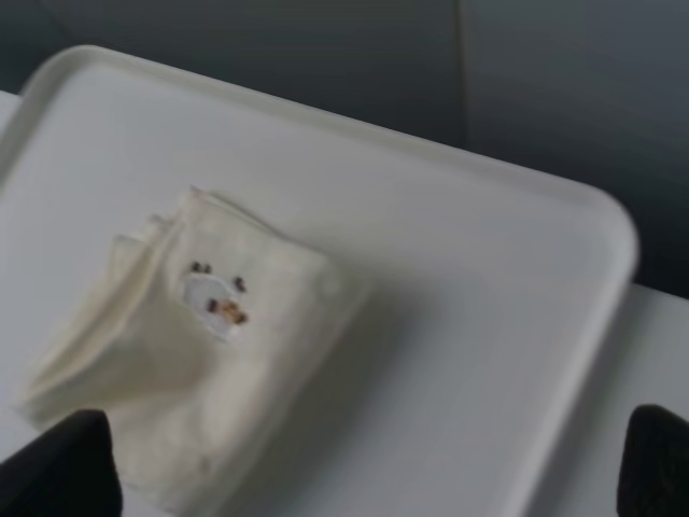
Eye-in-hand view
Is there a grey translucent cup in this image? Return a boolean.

False

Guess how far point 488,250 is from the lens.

It's 33.2 cm away.

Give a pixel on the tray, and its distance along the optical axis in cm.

486,313, 32.5 cm

